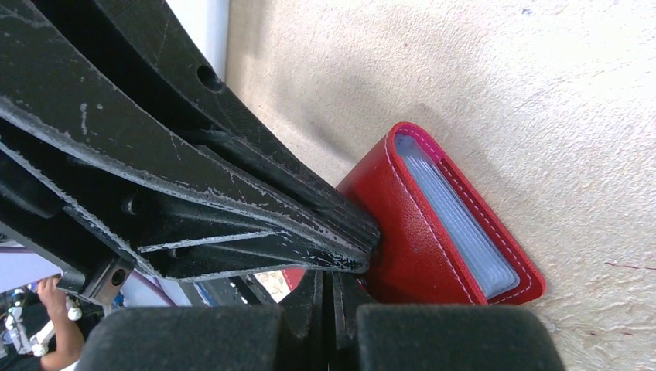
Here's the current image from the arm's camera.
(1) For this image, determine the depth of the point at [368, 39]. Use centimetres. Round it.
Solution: 14 centimetres, roughly.
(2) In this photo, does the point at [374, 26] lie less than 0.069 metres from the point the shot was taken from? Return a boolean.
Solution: False
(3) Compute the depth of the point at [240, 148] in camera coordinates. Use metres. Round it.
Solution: That's 0.10 metres.
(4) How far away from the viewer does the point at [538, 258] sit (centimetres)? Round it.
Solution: I'd say 12 centimetres.
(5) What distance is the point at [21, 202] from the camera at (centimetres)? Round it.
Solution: Somewhere near 9 centimetres.
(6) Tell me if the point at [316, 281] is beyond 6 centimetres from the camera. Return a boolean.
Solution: True
